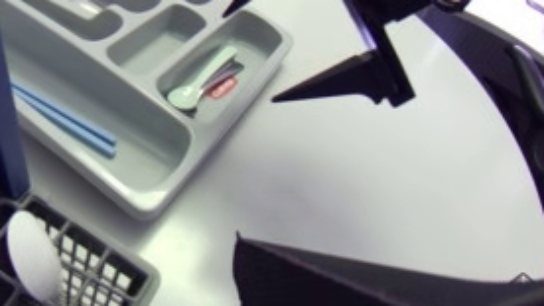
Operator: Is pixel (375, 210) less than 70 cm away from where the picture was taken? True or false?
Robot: true
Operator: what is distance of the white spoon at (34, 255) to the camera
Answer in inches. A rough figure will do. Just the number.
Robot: 5
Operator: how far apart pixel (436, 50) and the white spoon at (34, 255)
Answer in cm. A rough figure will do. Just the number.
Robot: 70
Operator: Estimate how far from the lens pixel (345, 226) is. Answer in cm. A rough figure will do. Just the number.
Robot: 38
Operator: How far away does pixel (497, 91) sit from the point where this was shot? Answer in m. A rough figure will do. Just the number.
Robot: 1.18
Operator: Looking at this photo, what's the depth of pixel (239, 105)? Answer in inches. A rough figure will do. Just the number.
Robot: 15
